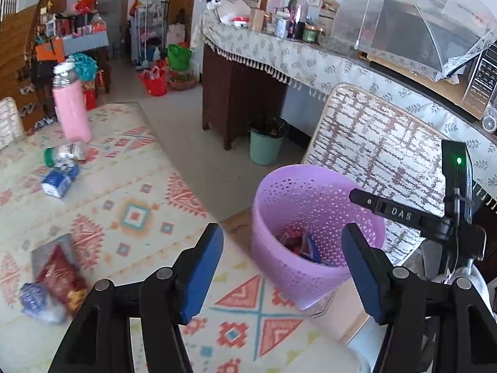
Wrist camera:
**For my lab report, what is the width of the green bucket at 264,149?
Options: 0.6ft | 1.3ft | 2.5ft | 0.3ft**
0.6ft

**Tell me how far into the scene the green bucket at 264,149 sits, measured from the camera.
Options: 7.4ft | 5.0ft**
5.0ft

